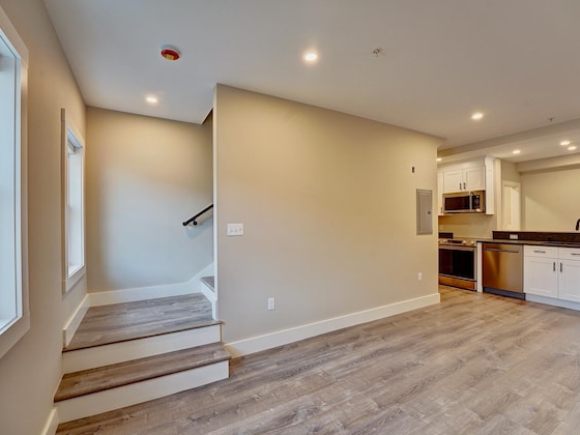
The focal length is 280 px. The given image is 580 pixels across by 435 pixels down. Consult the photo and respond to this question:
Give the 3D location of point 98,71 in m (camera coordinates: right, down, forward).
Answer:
(-1.71, -1.30, 2.54)

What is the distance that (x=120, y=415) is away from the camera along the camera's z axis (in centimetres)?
202

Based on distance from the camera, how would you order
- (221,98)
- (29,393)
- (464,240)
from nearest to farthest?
(29,393)
(221,98)
(464,240)

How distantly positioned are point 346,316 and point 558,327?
259cm

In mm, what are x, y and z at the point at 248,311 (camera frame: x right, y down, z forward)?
(-429, 957, 2909)

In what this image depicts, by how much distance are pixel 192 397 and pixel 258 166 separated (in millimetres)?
2131

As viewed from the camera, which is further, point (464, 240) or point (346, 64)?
point (464, 240)

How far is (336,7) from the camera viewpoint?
5.95 feet

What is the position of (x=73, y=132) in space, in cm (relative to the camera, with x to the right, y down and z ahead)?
(-199, -79, 260)

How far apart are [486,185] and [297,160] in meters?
4.24

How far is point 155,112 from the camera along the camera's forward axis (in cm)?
351

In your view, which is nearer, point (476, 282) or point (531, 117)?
point (531, 117)

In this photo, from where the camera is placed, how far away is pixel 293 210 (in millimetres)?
3201

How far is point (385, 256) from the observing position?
3.99m

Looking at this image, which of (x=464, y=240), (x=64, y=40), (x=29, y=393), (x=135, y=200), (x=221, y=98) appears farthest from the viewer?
(x=464, y=240)

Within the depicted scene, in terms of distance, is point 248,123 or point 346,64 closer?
point 346,64

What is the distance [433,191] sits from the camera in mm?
4520

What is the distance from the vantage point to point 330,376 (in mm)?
2484

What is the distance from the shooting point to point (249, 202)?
2.92 m

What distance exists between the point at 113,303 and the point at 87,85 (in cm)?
243

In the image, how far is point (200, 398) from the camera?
2.21 meters

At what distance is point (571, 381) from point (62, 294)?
4204mm

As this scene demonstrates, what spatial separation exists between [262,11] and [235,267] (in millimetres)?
2126
